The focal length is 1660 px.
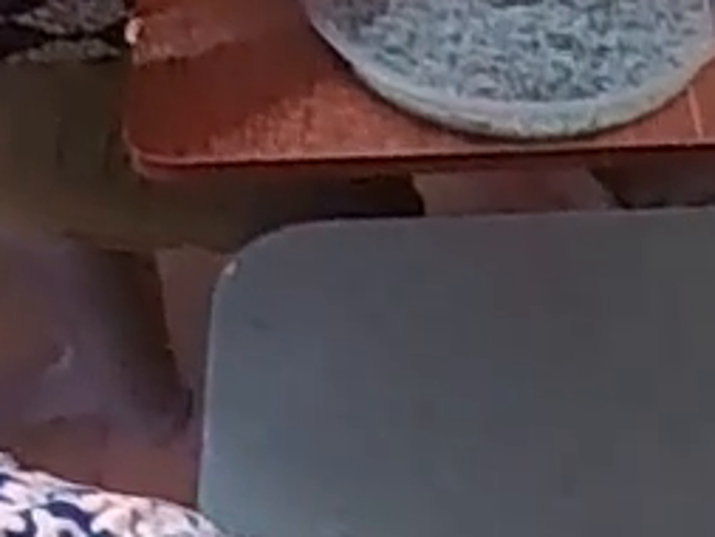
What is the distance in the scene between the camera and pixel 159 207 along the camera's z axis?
3.697 feet

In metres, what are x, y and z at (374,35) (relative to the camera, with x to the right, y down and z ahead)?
(0.010, -0.127, 0.907)

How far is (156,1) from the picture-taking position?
92.3 cm

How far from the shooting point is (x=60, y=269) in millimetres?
1243

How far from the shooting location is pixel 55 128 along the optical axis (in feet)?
3.53

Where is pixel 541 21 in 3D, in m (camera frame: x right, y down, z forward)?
(0.099, -0.134, 0.897)

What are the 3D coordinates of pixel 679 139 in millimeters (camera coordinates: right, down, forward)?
(172, -69, 876)

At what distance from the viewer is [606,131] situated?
2.842 ft

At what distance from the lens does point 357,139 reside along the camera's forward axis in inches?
34.66

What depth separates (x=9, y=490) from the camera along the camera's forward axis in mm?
388

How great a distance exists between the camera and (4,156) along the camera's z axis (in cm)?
110.2

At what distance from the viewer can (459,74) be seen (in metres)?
0.87
